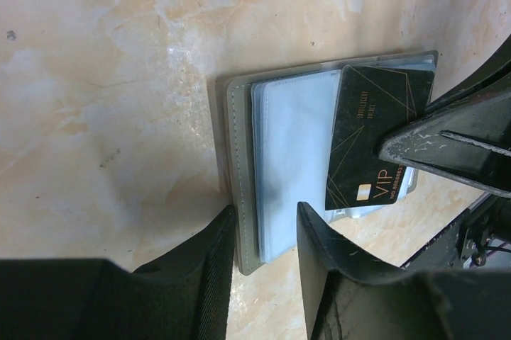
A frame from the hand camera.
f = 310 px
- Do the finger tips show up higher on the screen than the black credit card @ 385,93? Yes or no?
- No.
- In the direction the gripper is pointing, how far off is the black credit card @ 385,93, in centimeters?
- Roughly 6.0 centimeters.
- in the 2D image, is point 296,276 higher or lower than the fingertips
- Lower.
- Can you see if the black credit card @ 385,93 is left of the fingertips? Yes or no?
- no
